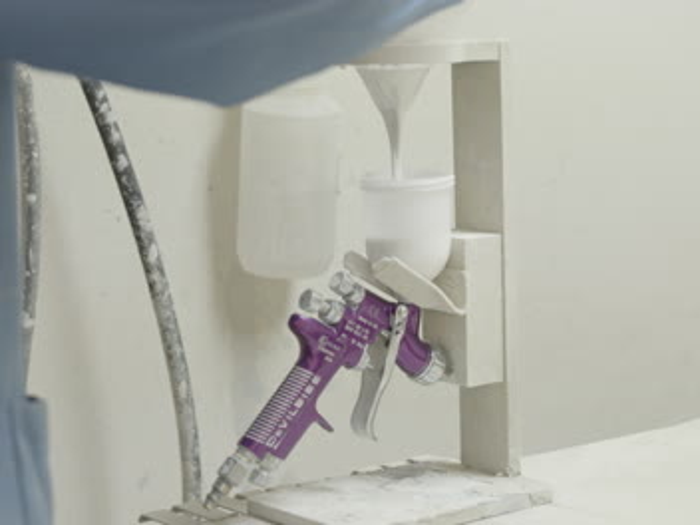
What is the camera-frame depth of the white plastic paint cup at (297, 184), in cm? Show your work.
Edge pixels: (294, 90), (288, 279)
True size across the view ≈ 17.1 cm
Size in pixels = √((294 − 288)² + (279 − 90)²) = 189 px
Focal length ≈ 2570 px
Distance from the camera = focal length × true size / size in pixels = 2570 × 17.1 / 189 = 232.5 cm
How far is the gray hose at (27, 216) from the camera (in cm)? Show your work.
Edge pixels: (20, 65), (28, 367)
True size across the view ≈ 25.3 cm
Size in pixels = √((28 − 20)² + (367 − 65)²) = 302 px
Distance from the camera = focal length × true size / size in pixels = 2570 × 25.3 / 302 = 215.3 cm
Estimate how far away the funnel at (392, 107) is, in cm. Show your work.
Edge pixels: (392, 65), (395, 179)
True size across the view ≈ 9.7 cm
Size in pixels = √((395 − 392)² + (179 − 65)²) = 114 px
Distance from the camera = focal length × true size / size in pixels = 2570 × 9.7 / 114 = 218.7 cm
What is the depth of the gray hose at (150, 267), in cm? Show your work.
Edge pixels: (100, 81), (201, 497)
True size across the view ≈ 37.2 cm
Size in pixels = √((201 − 100)² + (497 − 81)²) = 428 px
Distance from the camera = focal length × true size / size in pixels = 2570 × 37.2 / 428 = 223.4 cm
